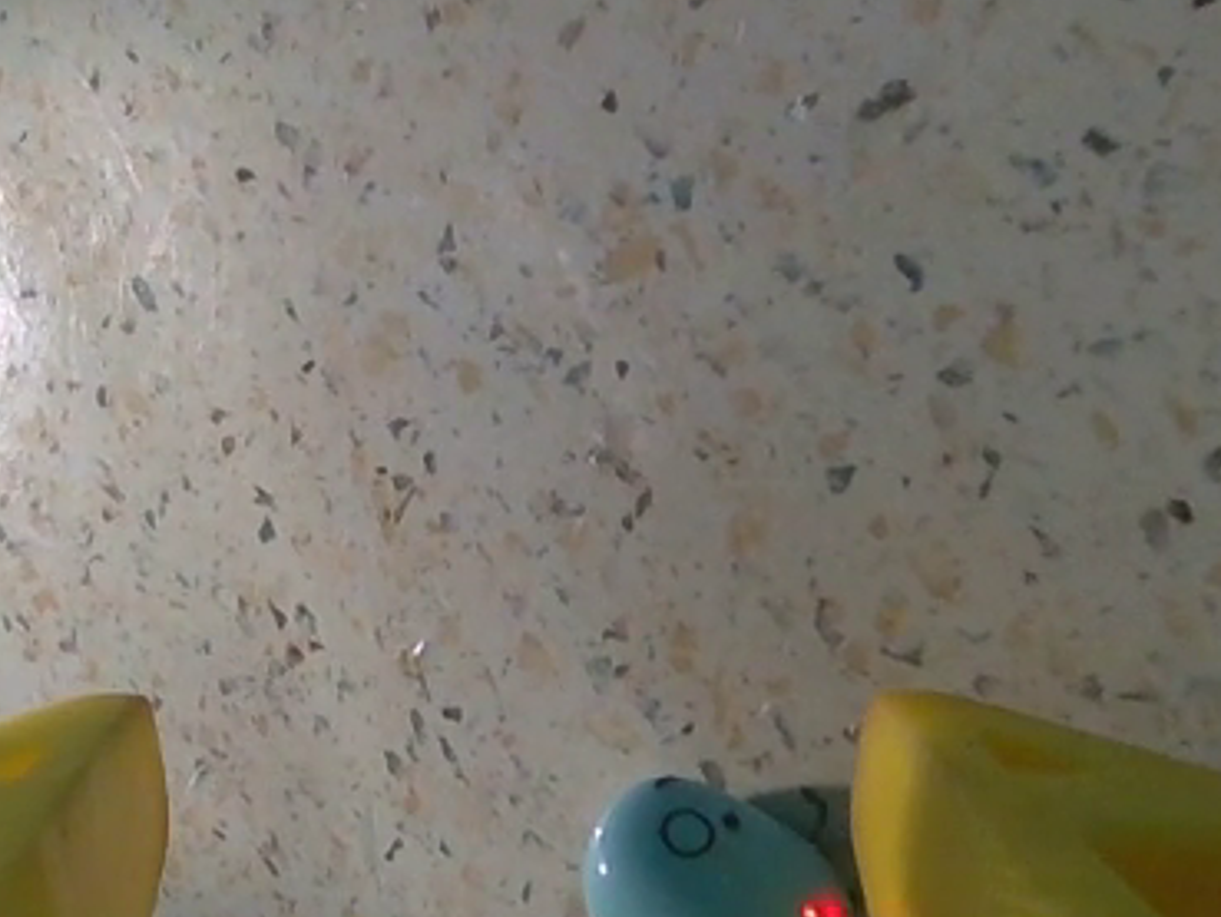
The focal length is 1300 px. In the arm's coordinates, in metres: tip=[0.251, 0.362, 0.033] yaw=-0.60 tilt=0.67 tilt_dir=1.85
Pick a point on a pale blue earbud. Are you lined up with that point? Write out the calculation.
Pale blue earbud: pixel (713, 905)
Where the gripper would land if lowered vertically: (642, 665)
Error right in the image ≈ 0.010 m
Error up in the image ≈ -0.015 m
Image right, in the arm's axes = (cos(yaw), sin(yaw)) = (cos(-0.60), sin(-0.60)) = (0.825, -0.565)
Image up, in the arm's axes = (-sin(yaw), cos(yaw)) = (0.565, 0.825)
Move = error right × image right + error up × image up = 0.010 × (0.825, -0.565) + (-0.015) × (0.565, 0.825) = (0.000, -0.018) m
Goal = tip + move = (0.251, 0.362) + (0.000, -0.018) = (0.251, 0.344) m
Length of the move = √(0.000² + (-0.018)²) = 0.018 m
Lined up (within 0.02 m)? 0.018 < 0.02, so yes
